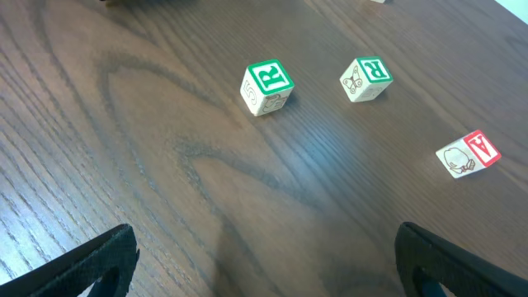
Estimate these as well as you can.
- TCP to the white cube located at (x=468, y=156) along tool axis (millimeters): 138
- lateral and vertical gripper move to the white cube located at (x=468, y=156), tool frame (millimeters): right 180, down 33
